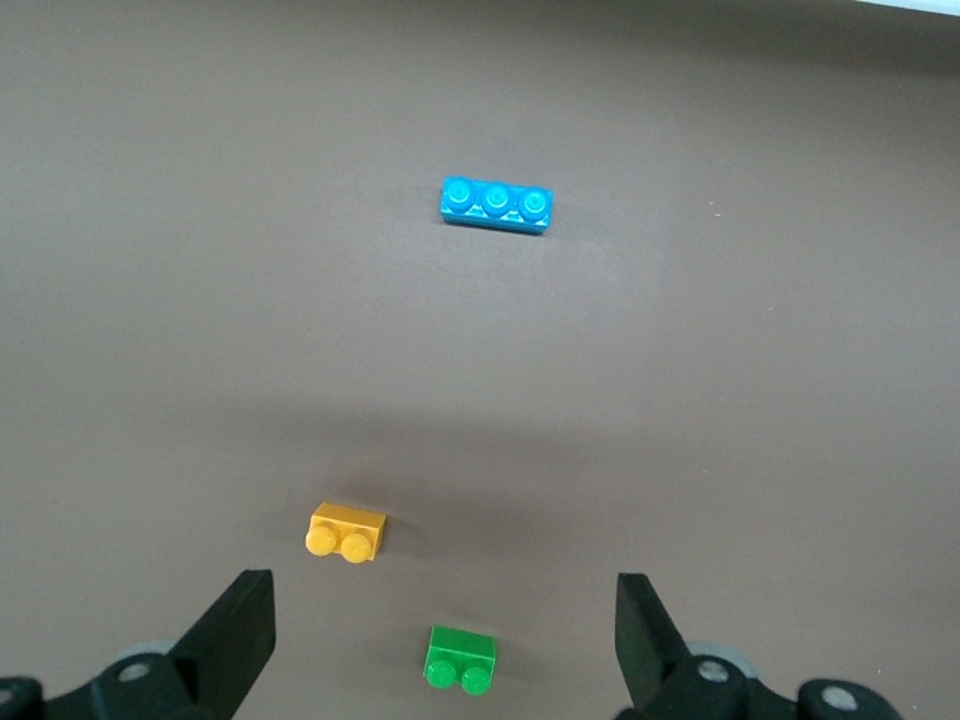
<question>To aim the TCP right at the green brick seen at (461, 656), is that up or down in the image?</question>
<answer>I'd say down.</answer>
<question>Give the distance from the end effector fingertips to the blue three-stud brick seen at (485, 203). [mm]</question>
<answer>About 380 mm from the blue three-stud brick seen at (485, 203).</answer>
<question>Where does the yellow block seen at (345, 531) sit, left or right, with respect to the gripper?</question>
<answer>Confirmed: left.</answer>
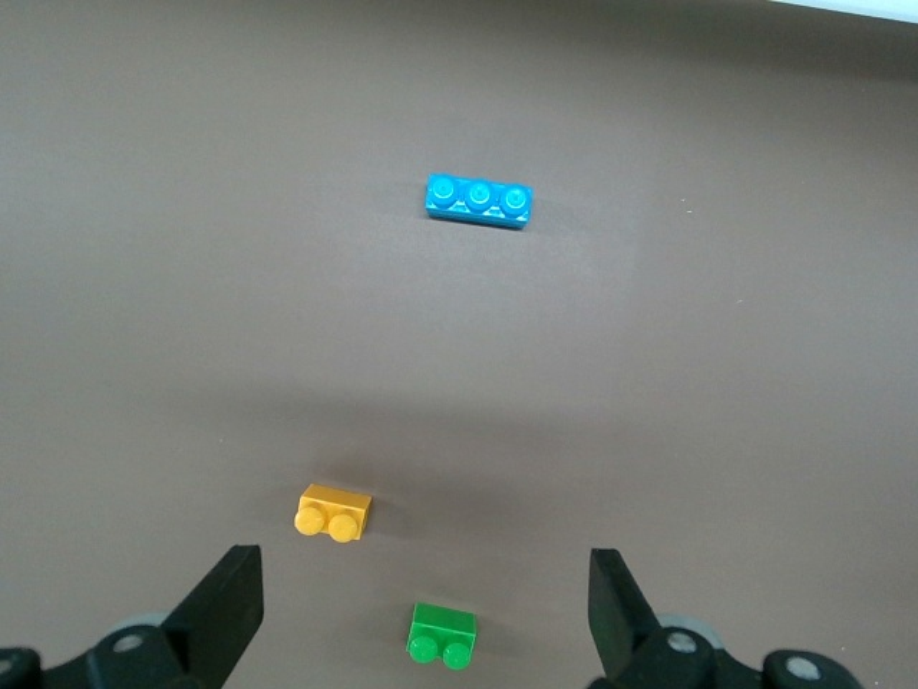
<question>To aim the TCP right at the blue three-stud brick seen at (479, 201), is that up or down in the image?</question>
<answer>I'd say up.</answer>
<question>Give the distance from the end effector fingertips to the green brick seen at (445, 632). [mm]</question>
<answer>About 421 mm from the green brick seen at (445, 632).</answer>
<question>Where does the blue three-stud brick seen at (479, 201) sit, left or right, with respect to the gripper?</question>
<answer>Confirmed: right.</answer>
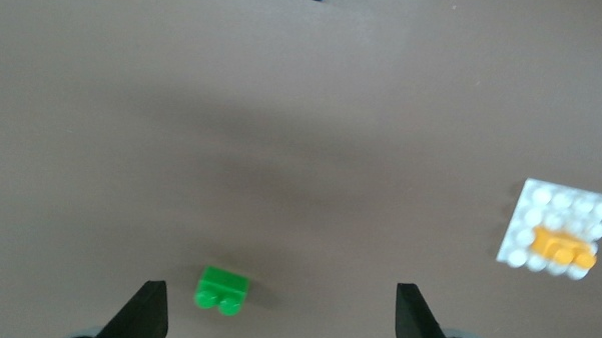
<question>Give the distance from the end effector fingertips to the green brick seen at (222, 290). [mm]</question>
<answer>About 390 mm from the green brick seen at (222, 290).</answer>
